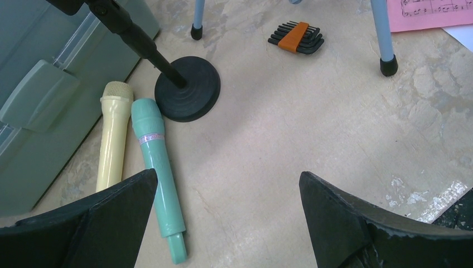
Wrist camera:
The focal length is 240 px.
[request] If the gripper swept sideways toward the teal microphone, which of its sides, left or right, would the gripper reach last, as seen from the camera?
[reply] left
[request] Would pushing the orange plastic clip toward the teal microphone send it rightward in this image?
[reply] no
